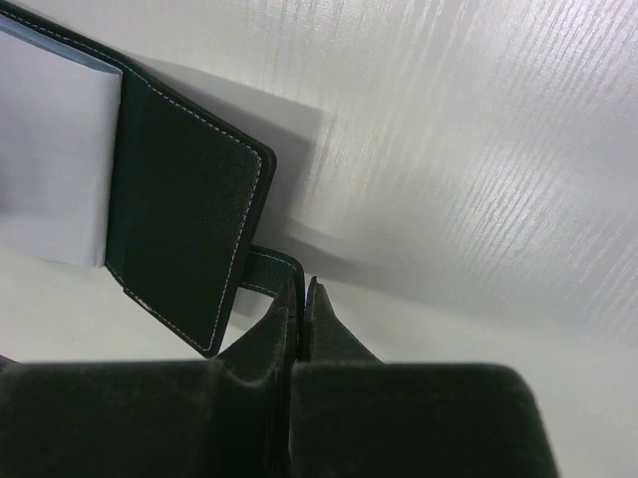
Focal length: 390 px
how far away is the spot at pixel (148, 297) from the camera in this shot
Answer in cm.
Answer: ~17.8 centimetres
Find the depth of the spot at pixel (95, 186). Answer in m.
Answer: ~0.162 metres
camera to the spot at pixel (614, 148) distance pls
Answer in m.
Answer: ~0.120 metres
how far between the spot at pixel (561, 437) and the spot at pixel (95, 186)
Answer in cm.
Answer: ~23.5 centimetres
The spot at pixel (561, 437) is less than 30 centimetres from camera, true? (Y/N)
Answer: Y
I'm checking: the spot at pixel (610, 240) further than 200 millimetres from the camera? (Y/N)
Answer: N
